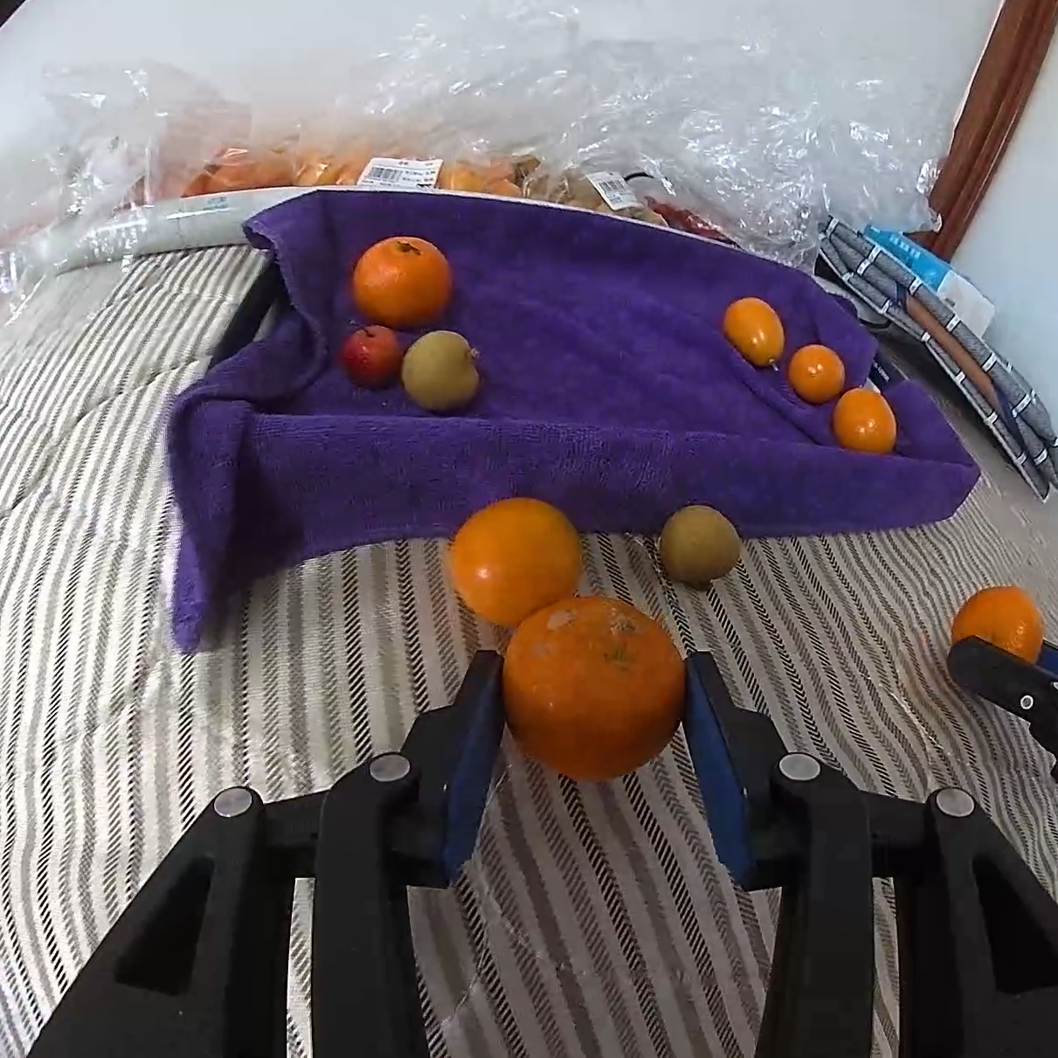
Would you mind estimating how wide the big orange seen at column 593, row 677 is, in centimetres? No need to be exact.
4
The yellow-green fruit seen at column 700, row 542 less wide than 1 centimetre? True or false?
false
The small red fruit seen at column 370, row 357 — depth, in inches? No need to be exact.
7
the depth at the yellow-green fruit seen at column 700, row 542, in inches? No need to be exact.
6
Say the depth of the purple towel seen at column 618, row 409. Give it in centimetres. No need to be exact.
21
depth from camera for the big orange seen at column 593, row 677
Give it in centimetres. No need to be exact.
10
